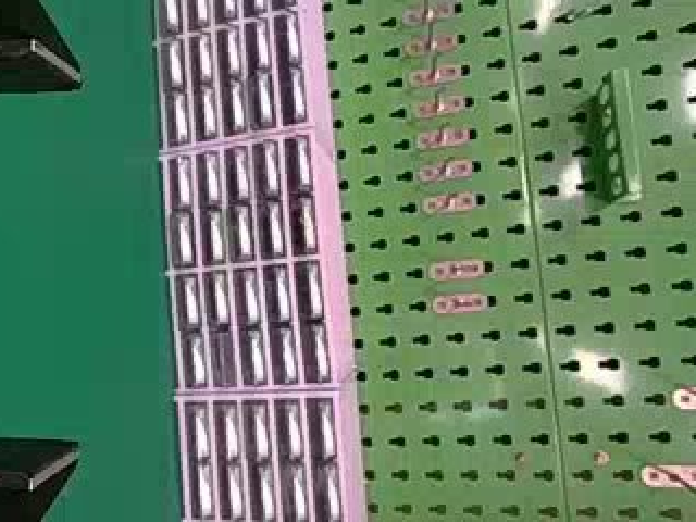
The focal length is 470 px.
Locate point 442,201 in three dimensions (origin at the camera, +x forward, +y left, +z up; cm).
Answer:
(71.7, -13.9, 8.9)

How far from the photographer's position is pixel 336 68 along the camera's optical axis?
76.2 centimetres

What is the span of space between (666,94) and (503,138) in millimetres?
216

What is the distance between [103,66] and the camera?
529 millimetres

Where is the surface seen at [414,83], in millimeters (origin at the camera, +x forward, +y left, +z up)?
(736, -101, 273)

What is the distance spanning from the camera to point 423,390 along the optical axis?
709 mm

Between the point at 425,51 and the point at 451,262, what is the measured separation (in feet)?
1.076

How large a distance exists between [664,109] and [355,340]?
0.538 meters

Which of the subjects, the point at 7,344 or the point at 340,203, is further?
the point at 340,203

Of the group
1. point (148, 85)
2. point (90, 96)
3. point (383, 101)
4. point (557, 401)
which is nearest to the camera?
point (90, 96)

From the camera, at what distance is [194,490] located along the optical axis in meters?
0.591

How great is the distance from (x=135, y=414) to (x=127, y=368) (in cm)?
5.6

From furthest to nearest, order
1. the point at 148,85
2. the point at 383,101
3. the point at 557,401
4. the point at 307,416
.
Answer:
the point at 383,101, the point at 557,401, the point at 148,85, the point at 307,416

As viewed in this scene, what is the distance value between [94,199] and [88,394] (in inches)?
8.22

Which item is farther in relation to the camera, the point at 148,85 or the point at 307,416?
the point at 148,85

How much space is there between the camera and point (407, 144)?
73.7cm

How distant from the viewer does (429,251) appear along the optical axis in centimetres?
71.8

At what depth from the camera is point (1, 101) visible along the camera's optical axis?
38.3cm

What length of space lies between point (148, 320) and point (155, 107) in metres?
0.296

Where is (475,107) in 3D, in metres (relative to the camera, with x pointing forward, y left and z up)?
(0.719, -0.188, 0.229)

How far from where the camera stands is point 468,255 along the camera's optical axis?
0.708 meters

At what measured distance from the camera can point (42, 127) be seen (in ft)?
1.408

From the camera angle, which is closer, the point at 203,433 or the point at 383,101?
the point at 203,433
